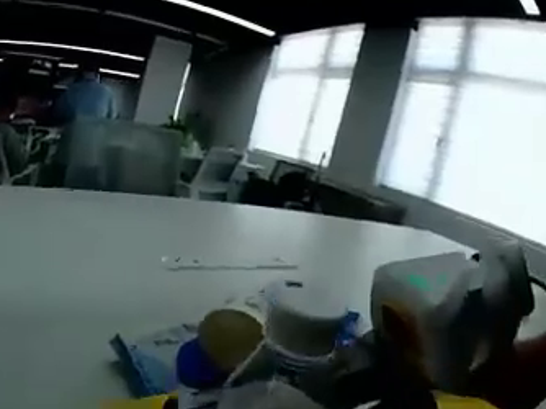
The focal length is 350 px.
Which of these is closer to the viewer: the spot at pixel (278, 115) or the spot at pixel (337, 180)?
The spot at pixel (337, 180)

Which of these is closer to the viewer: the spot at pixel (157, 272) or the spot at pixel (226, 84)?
The spot at pixel (157, 272)

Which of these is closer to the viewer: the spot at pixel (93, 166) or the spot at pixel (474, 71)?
The spot at pixel (93, 166)

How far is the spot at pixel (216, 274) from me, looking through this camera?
Approximately 2 feet

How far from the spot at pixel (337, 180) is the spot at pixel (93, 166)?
Approximately 9 feet

